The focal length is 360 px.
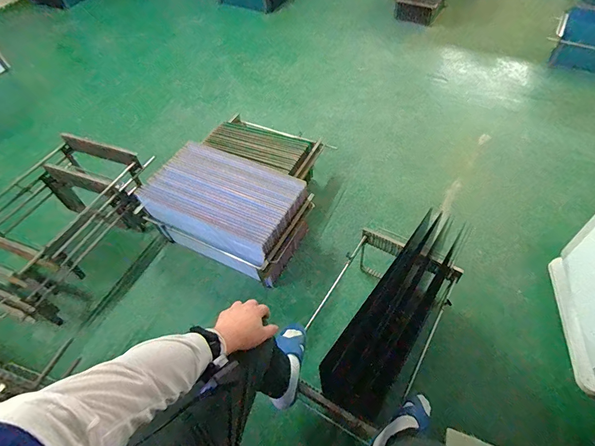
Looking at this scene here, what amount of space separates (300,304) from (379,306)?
63.7cm

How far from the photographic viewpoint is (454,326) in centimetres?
153.9

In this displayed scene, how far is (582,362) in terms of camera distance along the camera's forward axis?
127.3 cm

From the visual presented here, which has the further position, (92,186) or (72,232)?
(92,186)

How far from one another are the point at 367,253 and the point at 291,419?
2.608 ft

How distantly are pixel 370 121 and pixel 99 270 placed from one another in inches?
69.59

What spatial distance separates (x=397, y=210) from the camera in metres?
1.88

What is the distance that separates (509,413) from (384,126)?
5.647 ft

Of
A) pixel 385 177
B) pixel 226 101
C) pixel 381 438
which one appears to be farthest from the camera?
pixel 226 101

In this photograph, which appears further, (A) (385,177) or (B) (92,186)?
(A) (385,177)

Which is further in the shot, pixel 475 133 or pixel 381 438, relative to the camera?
pixel 475 133

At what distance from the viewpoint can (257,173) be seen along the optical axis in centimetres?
163.0

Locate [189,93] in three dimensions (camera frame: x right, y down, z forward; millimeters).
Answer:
(-776, -949, 2711)

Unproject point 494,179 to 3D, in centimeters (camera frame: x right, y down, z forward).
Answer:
(111.4, -24.4, 192.8)

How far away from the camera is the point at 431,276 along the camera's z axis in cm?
103.8

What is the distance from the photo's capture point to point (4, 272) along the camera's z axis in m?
1.29

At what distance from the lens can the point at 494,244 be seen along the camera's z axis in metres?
1.69

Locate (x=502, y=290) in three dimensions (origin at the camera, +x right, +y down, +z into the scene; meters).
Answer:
(0.954, 0.316, 1.584)

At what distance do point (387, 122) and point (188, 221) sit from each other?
1463mm

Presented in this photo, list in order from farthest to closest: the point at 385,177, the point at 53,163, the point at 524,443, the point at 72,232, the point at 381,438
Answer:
the point at 385,177
the point at 53,163
the point at 72,232
the point at 524,443
the point at 381,438

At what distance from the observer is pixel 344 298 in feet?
5.15

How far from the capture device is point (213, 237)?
151.7cm

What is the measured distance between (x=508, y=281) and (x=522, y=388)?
0.49 metres
